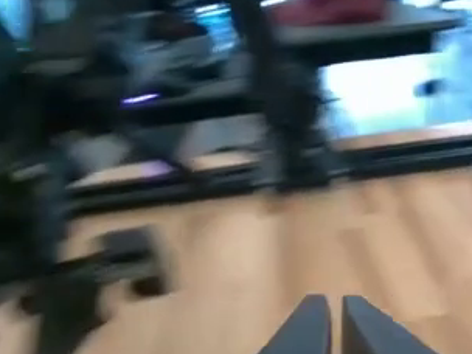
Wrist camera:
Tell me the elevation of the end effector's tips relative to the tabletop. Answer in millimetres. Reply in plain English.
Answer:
To bring its tips level with the tabletop, the hand must descend 240 millimetres.
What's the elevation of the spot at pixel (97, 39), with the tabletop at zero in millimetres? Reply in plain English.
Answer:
The spot at pixel (97, 39) is 263 millimetres above the tabletop.
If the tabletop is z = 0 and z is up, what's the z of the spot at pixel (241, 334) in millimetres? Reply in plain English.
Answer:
The spot at pixel (241, 334) is 0 millimetres above the tabletop.
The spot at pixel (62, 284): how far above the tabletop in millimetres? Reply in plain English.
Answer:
Relative to the tabletop, the height of the spot at pixel (62, 284) is 167 millimetres.
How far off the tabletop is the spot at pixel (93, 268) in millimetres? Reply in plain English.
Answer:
Measured up from the tabletop, the spot at pixel (93, 268) is at 169 millimetres.
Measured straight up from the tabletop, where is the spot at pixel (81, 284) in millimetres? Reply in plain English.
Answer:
Relative to the tabletop, the height of the spot at pixel (81, 284) is 162 millimetres.
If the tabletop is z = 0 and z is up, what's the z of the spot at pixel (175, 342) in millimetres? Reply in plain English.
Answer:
Relative to the tabletop, the height of the spot at pixel (175, 342) is 0 millimetres.
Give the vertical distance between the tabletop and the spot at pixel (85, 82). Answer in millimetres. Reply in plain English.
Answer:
Measured up from the tabletop, the spot at pixel (85, 82) is at 241 millimetres.
